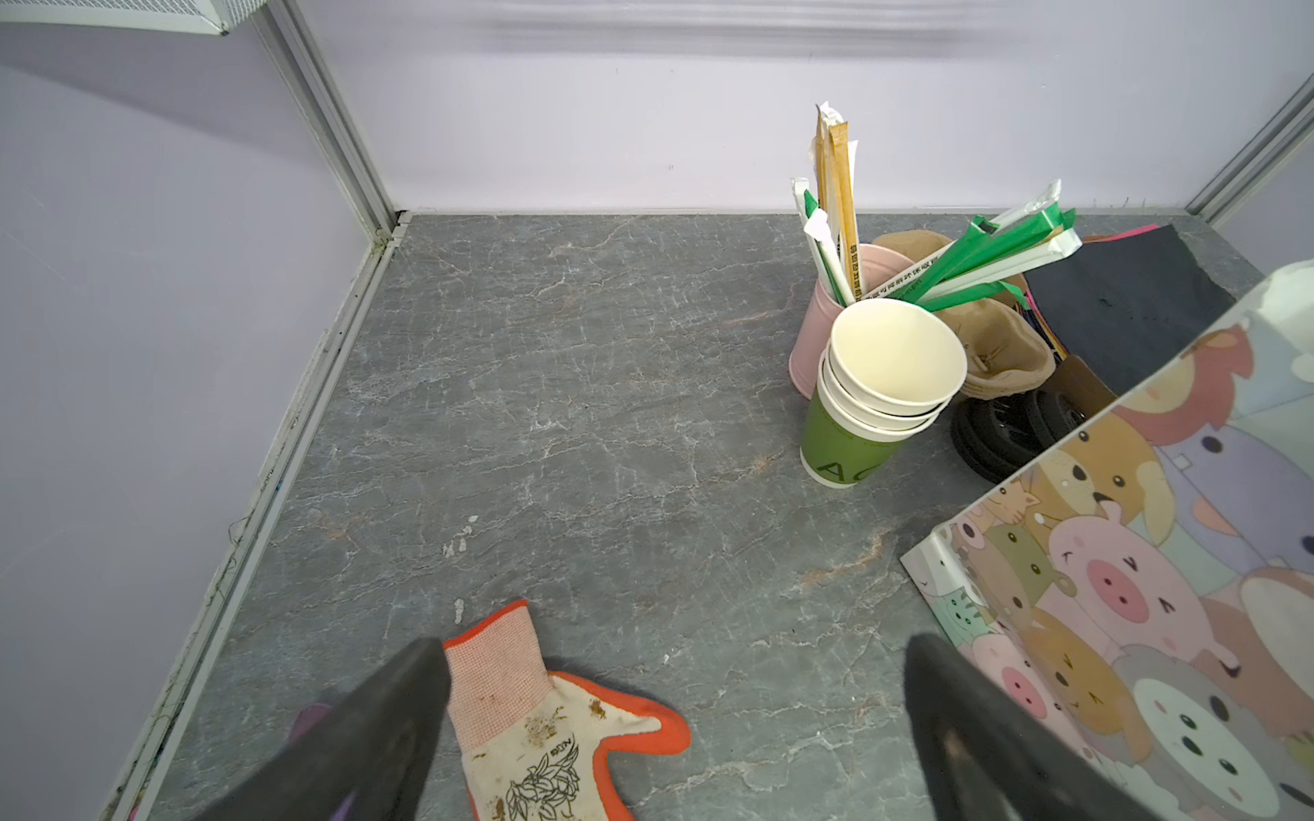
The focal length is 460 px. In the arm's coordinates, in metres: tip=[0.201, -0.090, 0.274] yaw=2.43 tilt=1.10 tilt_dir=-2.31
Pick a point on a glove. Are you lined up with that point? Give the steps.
Glove: pixel (540, 725)
Where the gripper would land if it went straight down: (646, 733)
Offset right in the picture ≈ -0.067 m
Offset up in the picture ≈ 0.004 m
Picture right, in the arm's axes = (cos(yaw), sin(yaw)) = (cos(2.43), sin(2.43)) = (-0.757, 0.653)
Picture up, in the arm's axes = (-sin(yaw), cos(yaw)) = (-0.653, -0.757)
Move = offset right × picture right + offset up × picture up = -0.067 × (-0.757, 0.653) + 0.004 × (-0.653, -0.757) = (0.048, -0.047) m
Goal = tip + move = (0.201, -0.090) + (0.048, -0.047) = (0.249, -0.137) m
Length of the move = √(0.048² + (-0.047)²) = 0.067 m
Lined up (within 0.02 m)? 0.067 ≥ 0.02, so no
